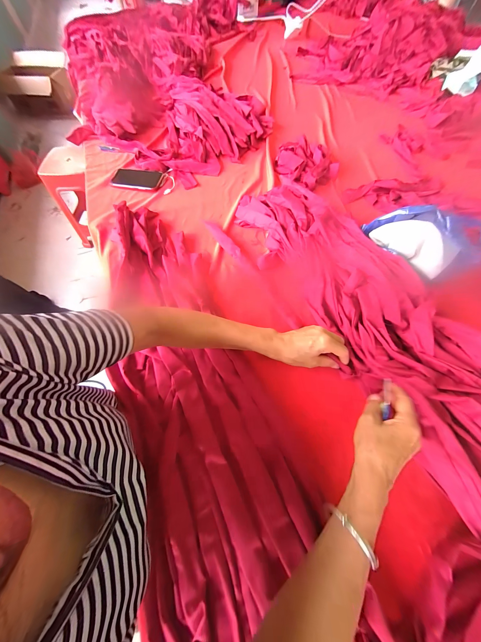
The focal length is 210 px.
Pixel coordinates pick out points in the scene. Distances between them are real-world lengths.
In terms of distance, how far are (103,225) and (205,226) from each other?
0.273 meters

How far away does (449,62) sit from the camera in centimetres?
96.9

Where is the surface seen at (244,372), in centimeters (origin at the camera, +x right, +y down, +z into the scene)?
(0.6, 9.1, 37.4)

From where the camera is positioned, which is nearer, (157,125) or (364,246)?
(364,246)

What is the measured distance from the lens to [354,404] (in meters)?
0.367

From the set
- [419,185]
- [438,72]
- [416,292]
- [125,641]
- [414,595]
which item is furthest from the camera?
[438,72]

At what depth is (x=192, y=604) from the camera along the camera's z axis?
0.832 feet

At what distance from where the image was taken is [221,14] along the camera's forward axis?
1.543 m

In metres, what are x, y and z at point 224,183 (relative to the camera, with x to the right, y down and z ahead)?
(-0.050, -0.419, 0.650)

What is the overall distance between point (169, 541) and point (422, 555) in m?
0.333

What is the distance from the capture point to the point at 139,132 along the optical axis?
80.0cm

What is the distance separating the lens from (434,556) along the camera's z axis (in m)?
0.275

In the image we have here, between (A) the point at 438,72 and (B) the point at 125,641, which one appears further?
(A) the point at 438,72

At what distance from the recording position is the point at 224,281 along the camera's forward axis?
50.1cm

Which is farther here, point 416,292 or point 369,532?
point 416,292

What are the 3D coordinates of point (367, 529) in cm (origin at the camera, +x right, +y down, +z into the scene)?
(13.4, 22.0, 22.4)

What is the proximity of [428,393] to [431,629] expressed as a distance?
10.15 inches

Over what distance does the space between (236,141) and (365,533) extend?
99.2cm

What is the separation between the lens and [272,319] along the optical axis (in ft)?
1.417

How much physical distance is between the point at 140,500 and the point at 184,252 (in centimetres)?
46.1

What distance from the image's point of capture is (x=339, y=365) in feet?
1.220

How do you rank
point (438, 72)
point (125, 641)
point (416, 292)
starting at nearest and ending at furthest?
point (125, 641), point (416, 292), point (438, 72)

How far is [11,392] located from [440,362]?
55.0 cm
